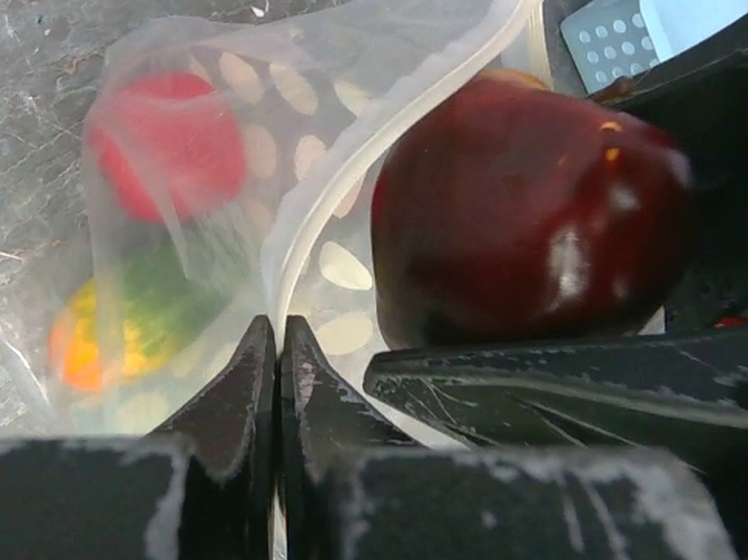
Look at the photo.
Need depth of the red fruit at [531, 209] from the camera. approximately 4.9 in
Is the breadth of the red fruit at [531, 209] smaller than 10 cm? yes
